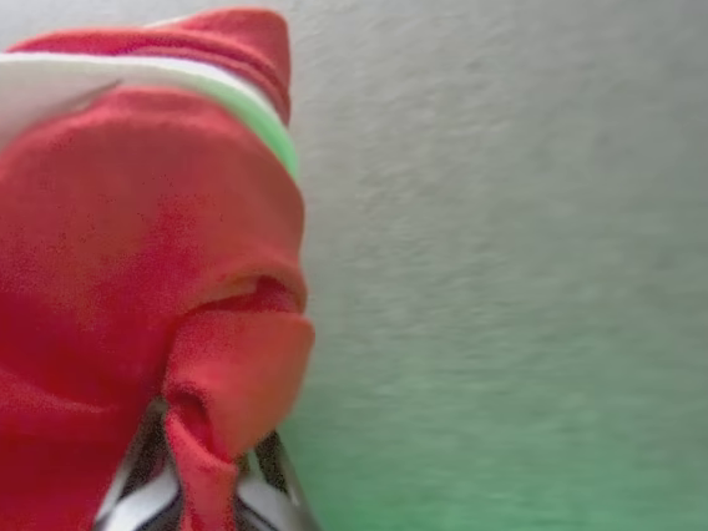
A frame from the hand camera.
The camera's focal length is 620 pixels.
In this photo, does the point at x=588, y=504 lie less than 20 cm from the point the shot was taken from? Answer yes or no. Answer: yes
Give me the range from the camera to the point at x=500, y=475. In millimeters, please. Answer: Somewhere near 121 mm.
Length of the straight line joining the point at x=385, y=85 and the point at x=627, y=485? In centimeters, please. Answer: Just about 11.2 cm.
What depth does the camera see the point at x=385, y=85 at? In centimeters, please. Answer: The camera is 17.7 cm from the point at x=385, y=85.
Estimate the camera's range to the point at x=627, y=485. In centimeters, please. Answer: 11.9 cm or so.
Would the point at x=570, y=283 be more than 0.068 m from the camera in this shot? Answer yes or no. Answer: yes
